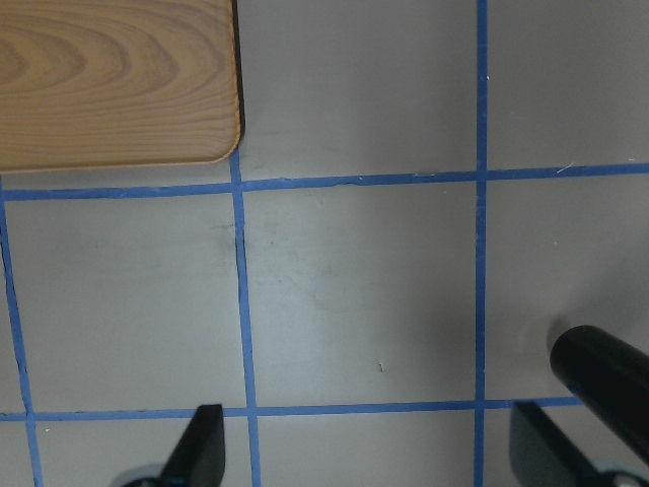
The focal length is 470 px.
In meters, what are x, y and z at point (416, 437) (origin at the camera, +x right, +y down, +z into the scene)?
(0.093, 0.207, 0.498)

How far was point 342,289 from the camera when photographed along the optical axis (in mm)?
477

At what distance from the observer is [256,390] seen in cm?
49.4

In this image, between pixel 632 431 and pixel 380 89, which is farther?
pixel 380 89

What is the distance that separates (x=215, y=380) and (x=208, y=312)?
7.4cm

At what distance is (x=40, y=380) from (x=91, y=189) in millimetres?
214

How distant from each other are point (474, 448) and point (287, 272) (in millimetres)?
274

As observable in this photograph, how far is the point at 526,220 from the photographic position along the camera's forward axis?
464 mm

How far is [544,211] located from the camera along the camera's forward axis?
1.519 ft

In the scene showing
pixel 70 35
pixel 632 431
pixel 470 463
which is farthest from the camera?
pixel 470 463

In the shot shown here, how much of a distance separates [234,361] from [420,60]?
0.353m

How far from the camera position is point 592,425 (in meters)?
0.494

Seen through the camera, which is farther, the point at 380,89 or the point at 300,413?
the point at 300,413

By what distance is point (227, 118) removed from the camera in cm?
45.1

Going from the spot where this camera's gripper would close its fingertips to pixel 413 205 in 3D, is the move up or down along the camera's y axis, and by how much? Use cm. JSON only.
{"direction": "up", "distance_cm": 9.5}

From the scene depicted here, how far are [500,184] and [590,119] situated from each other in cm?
10.4

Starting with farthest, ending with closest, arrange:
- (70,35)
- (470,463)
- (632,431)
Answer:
(470,463), (70,35), (632,431)

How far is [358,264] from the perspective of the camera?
473 mm

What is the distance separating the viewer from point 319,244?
1.545 ft

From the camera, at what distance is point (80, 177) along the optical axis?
46.5cm

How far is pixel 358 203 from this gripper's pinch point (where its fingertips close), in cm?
32.0

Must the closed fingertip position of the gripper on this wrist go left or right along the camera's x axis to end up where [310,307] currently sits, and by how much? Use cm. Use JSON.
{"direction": "left", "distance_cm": 3.0}

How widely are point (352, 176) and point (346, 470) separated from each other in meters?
0.313

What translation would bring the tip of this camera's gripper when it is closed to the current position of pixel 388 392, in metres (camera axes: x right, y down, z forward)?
(0.051, 0.098, 0.331)

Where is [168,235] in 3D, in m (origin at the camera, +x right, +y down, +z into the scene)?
(-0.161, -0.007, 0.472)

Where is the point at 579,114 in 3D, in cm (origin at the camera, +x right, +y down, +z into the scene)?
(24.0, -12.3, 44.9)

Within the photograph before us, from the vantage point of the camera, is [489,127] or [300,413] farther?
[300,413]
